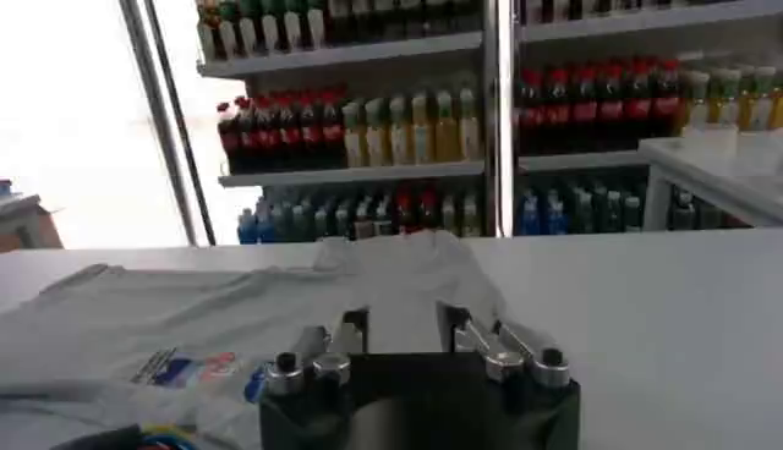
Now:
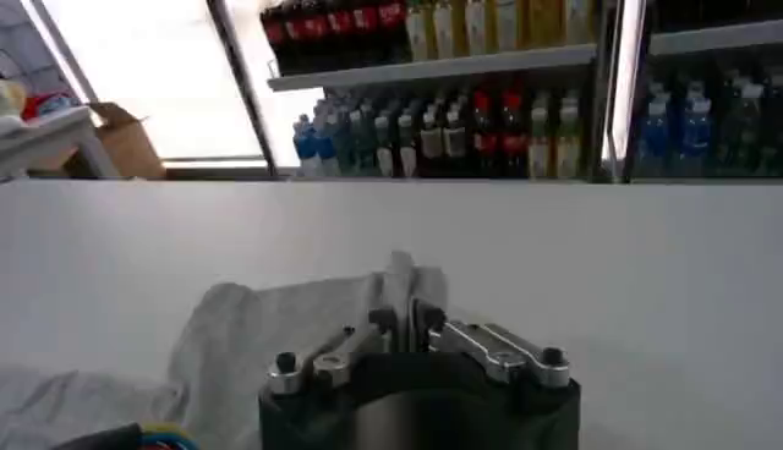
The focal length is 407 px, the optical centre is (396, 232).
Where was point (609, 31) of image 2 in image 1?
[492, 153]
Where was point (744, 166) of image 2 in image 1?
hidden
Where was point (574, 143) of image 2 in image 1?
[476, 232]
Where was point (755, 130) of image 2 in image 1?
[592, 222]
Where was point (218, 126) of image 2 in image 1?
[141, 219]
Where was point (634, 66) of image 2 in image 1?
[511, 178]
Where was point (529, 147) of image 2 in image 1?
hidden
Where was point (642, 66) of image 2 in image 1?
[516, 178]
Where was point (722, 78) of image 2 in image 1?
[567, 188]
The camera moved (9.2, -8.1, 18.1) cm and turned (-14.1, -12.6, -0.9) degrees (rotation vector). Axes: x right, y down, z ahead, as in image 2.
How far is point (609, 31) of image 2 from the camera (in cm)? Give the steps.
Match in image 1: (492, 153)
Lens distortion: small
Without the rotation = (492, 153) rotated by (14.1, 12.6, 0.9) degrees = (610, 31)
Shift in x = 610 − 609 = 1 px, too small to triangulate
Depth ≈ 79.4 cm
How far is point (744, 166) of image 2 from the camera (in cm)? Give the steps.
Match in image 1: hidden, so can't triangulate
Depth ≈ 87.2 cm
